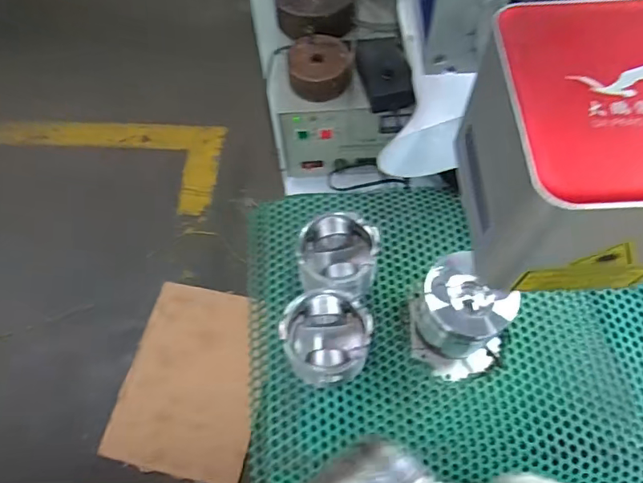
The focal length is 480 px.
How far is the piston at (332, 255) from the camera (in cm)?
57.5
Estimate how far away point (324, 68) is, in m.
0.546
